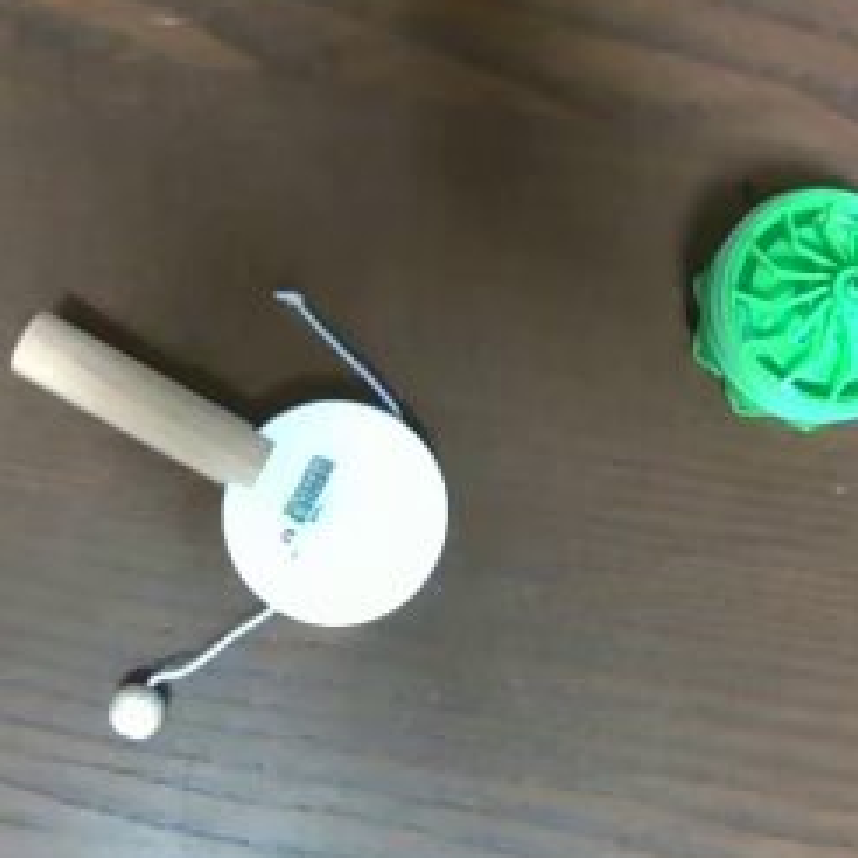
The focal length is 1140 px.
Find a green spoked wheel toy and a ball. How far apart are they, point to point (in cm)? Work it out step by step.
Green spoked wheel toy: at (821, 285), depth: about 24.5 cm
Ball: at (134, 705), depth: about 25.3 cm
Offset in the image plane: about 17.6 cm
Depth offset = 25.3 - 24.5 = 0.8 cm
Distance = sqrt(offset in the image plane^2 + depth offset^2) = sqrt(17.6^2 + 0.8^2) = 17.6 cm
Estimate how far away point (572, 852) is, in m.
0.263
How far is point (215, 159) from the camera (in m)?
0.266
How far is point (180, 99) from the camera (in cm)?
26.6
